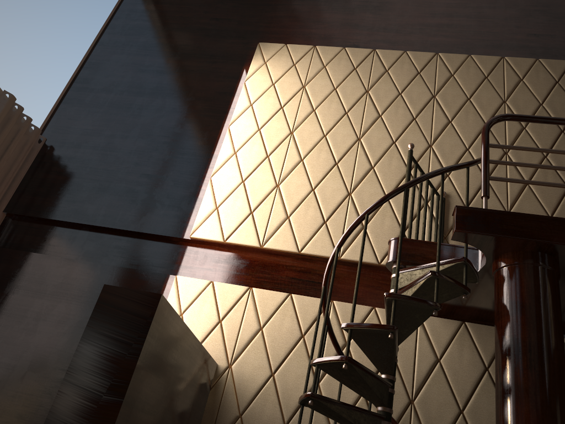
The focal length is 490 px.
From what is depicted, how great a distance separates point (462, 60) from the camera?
466 centimetres

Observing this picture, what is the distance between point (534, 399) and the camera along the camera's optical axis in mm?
2162

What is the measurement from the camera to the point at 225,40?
17.2 feet

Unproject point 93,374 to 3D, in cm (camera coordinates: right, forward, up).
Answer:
(-83, 215, -71)

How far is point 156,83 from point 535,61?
3.66 metres

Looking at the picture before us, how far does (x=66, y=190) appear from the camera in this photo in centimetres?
434

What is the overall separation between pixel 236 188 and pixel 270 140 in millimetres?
569

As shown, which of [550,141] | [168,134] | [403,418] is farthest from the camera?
[168,134]

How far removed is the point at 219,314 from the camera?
3.54 metres

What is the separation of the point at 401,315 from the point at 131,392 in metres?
1.36

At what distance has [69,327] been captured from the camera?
3634mm

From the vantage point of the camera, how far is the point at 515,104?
4302mm

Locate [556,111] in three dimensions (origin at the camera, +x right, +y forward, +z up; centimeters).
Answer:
(236, 421, 87)

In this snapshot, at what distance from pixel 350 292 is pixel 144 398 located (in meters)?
1.79

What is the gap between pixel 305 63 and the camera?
487cm

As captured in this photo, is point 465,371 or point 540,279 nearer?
point 540,279

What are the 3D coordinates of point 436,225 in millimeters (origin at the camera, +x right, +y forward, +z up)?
(1135, 3614, -100)

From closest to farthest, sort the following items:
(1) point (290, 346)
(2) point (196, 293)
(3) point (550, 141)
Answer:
(1) point (290, 346)
(2) point (196, 293)
(3) point (550, 141)

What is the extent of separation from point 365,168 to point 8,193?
124 inches

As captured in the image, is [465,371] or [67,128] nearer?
[465,371]

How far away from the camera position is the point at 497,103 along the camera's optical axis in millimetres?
4329

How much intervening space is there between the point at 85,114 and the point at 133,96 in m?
0.50

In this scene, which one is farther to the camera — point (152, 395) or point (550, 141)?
point (550, 141)
